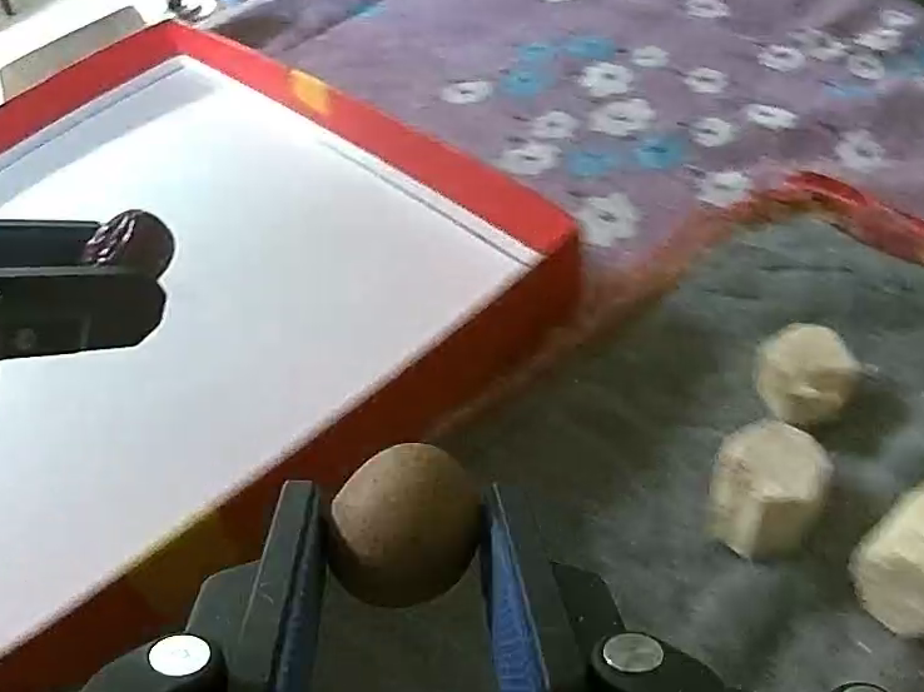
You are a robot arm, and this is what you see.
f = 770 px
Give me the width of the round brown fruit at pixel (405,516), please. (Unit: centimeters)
2.5

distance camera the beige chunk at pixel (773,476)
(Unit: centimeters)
15.6

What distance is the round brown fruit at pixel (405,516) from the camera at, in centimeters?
10.8

